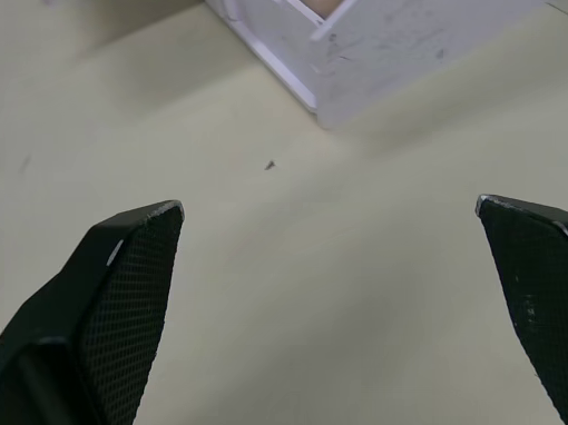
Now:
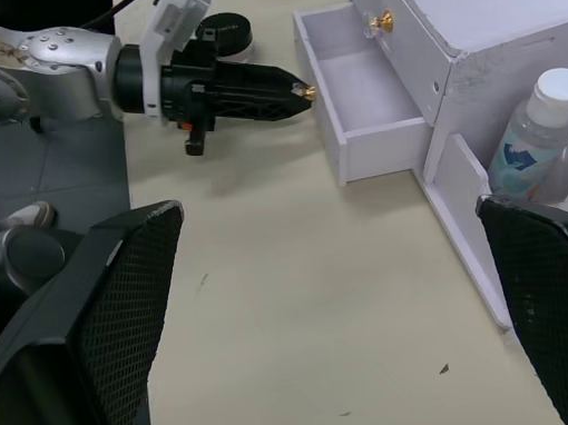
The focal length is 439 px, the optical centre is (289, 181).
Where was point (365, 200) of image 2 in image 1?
[181, 53]
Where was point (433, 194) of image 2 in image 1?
[241, 27]
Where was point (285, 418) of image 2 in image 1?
hidden
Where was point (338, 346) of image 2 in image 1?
[163, 173]
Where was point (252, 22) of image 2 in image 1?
out of view
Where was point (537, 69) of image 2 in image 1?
out of view
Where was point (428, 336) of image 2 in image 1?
[250, 141]
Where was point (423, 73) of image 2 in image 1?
out of view
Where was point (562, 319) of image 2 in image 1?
on the gripper
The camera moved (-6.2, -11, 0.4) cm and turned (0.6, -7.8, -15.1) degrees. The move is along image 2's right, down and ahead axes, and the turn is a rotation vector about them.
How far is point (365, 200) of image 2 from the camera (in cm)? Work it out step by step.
Match in image 1: (181, 53)
Lens distortion: small
Corrected for the turn = (181, 53) rotated by (-0.6, 7.8, 15.1) degrees = (278, 45)
Shift in y = 45 − 200 = -155 px
Pixels from centre = 45 − 181 = -136 px
Depth = (focal length × move down − pixels from centre × move ahead) ÷ shift = (439 × (-11) − (-136) × 0.4) ÷ (-155) = (-4829 − (-54.4)) ÷ (-155) = -4774.6 ÷ (-155) = 30.8 cm
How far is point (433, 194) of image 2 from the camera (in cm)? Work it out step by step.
Match in image 1: (241, 27)
Lens distortion: small
Corrected for the turn = (241, 27) rotated by (-0.6, 7.8, 15.1) degrees = (341, 33)
Shift in y = 33 − 194 = -161 px
Pixels from centre = 33 − 181 = -148 px
Depth = (focal length × move down − pixels from centre × move ahead) ÷ shift = (439 × (-11) − (-148) × 0.4) ÷ (-161) = (-4829 − (-59.2)) ÷ (-161) = -4769.8 ÷ (-161) = 29.6 cm
